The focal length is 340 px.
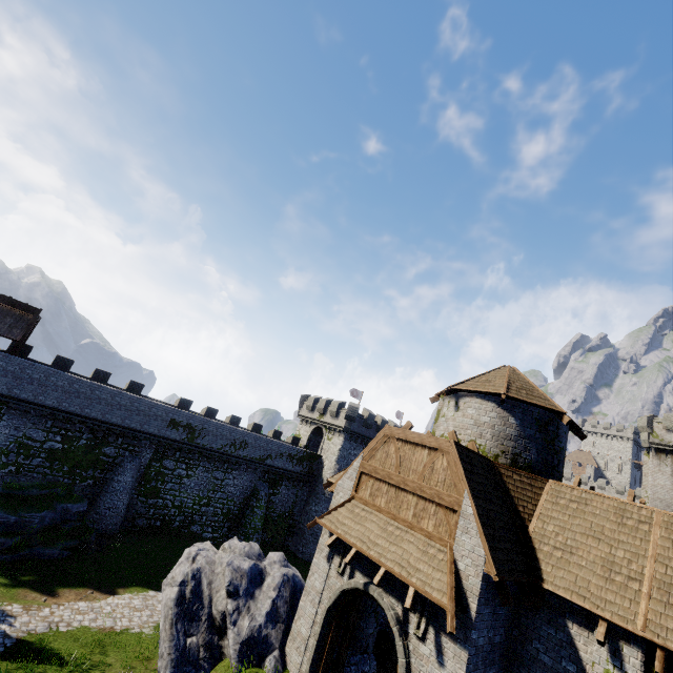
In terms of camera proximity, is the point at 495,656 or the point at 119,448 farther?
the point at 119,448

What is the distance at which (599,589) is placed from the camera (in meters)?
9.38

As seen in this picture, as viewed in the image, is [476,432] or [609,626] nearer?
[609,626]

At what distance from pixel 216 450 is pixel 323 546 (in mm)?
22749

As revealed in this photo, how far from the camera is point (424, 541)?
10.5 metres

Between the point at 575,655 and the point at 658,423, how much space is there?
4534cm

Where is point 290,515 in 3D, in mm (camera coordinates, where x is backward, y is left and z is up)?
(-38500, 5234, -20513)

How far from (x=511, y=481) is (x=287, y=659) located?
34.1 feet

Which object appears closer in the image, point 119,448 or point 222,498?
point 119,448

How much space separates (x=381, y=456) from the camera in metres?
13.2

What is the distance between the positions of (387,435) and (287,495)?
29.7 m

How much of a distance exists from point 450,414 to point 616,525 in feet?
21.6

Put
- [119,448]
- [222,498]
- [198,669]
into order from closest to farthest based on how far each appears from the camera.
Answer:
[198,669], [119,448], [222,498]

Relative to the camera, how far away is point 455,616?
9.06 m

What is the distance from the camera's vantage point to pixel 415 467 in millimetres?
11945

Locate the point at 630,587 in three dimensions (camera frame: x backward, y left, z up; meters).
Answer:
(-9.16, -8.00, -6.83)

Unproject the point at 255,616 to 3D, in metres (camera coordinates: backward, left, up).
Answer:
(-12.44, 3.01, -10.36)

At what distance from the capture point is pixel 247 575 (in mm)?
13500

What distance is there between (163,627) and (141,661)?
5182 mm

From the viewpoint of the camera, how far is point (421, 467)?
464 inches

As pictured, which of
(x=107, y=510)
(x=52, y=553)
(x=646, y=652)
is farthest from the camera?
(x=107, y=510)

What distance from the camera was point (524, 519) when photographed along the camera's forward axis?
11.7 metres

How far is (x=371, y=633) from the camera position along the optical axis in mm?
13844
